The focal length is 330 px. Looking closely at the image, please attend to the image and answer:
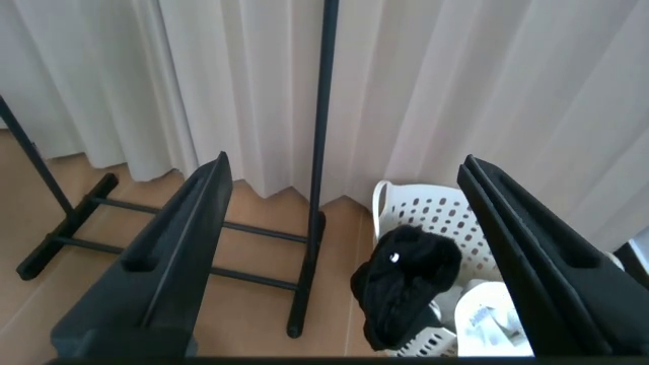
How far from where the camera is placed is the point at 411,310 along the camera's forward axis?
1.806ft

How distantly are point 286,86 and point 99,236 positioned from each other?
2.457ft

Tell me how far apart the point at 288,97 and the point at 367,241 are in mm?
525

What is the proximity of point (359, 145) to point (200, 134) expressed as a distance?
19.32 inches

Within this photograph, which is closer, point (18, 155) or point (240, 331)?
point (240, 331)

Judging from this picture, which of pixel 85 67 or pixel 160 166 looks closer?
pixel 85 67

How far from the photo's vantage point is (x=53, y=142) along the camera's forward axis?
1.210 m

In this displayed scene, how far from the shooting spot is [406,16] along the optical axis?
730 millimetres

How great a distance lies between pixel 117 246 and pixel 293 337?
0.609 metres

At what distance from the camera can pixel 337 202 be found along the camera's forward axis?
1.210 m

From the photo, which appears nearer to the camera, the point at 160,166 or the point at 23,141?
the point at 23,141

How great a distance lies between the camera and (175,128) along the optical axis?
3.227 ft

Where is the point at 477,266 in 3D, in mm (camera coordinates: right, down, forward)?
(439, 241, 930)

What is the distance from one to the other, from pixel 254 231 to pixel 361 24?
0.689m

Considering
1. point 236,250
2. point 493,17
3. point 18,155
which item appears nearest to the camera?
point 493,17

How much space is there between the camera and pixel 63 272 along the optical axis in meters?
0.939

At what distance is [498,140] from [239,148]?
0.778m

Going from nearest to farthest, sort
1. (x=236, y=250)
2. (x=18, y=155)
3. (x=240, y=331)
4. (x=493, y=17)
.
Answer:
(x=493, y=17) → (x=240, y=331) → (x=236, y=250) → (x=18, y=155)

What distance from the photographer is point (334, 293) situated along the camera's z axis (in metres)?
0.960

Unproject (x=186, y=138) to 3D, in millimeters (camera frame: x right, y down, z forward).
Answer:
(-413, -129, 1017)

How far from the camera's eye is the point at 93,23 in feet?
2.701

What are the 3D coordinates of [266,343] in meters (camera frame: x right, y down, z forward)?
(-0.141, 0.419, 0.851)

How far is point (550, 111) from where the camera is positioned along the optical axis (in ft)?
2.677
